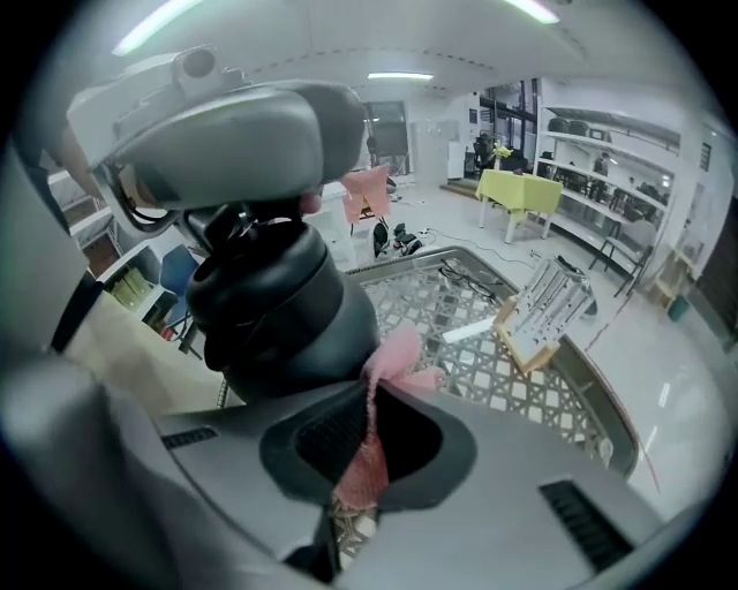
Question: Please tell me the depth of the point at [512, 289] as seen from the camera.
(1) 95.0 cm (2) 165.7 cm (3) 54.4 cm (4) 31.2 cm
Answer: 4

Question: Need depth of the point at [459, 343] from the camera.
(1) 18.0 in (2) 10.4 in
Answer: 2

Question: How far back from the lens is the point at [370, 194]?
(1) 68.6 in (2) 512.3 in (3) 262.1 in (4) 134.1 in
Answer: 1

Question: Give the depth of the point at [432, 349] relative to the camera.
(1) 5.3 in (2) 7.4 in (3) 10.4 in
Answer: 3

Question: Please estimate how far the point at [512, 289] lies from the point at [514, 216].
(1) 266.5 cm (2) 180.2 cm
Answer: 2

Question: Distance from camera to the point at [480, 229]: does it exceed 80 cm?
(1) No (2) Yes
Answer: 2

